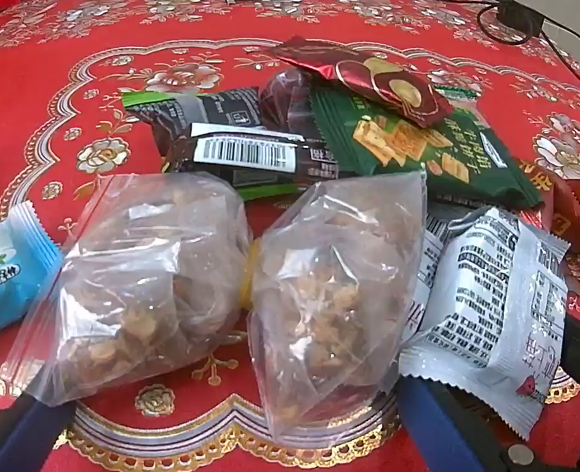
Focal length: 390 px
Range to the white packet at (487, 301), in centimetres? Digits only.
10.7
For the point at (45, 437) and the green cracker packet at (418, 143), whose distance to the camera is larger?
green cracker packet at (418, 143)
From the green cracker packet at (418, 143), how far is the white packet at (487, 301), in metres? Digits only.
0.058
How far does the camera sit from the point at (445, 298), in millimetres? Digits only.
111
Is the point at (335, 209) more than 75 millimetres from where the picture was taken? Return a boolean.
true
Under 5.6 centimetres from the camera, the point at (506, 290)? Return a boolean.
false
